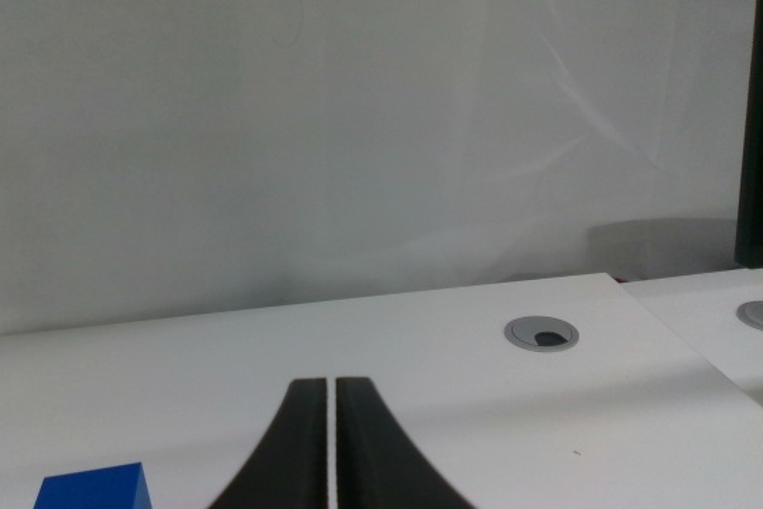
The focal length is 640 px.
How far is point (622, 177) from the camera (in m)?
0.649
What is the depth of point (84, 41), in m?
0.516
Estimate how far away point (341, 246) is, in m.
0.621
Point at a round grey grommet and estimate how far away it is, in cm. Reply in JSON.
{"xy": [534, 332], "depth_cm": 53.7}
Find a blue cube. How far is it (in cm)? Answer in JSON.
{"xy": [67, 487], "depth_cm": 32.4}
